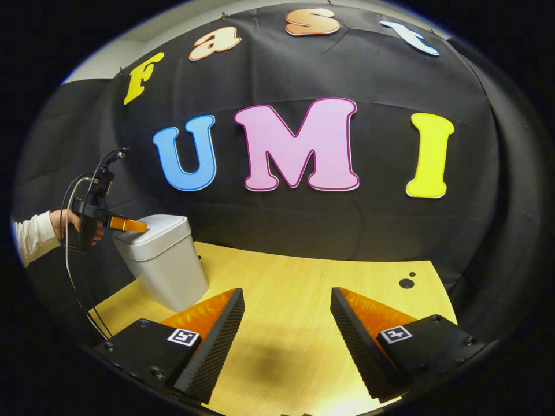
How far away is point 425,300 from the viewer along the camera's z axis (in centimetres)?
35.5

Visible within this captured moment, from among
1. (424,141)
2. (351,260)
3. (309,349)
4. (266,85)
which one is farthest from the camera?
(351,260)

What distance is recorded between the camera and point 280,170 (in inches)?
21.37

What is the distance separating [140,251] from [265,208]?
1.390ft

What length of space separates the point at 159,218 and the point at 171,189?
255 mm

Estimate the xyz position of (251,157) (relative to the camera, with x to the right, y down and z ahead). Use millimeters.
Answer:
(-83, -179, 551)

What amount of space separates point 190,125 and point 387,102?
2.093 ft

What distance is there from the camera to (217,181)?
24.86 inches

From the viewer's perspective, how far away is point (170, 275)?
1.362ft

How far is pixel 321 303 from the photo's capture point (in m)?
0.46

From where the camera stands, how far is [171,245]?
43.0 cm

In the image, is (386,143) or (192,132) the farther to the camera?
(192,132)

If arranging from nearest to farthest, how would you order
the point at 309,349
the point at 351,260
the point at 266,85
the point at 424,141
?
the point at 309,349 → the point at 424,141 → the point at 266,85 → the point at 351,260

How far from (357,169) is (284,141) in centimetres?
22.4

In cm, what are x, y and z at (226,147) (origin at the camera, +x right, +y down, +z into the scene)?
(-16.7, -22.7, 56.0)

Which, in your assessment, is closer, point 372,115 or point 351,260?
point 372,115

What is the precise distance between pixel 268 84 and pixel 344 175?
1.258ft

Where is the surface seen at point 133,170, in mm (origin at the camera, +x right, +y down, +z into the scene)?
(-784, -238, 752)

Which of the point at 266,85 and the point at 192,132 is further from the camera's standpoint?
the point at 192,132

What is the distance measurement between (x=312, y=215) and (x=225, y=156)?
36.2 cm

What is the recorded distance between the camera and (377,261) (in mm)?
597

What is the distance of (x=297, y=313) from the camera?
0.43 m

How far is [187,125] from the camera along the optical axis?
55.3 centimetres
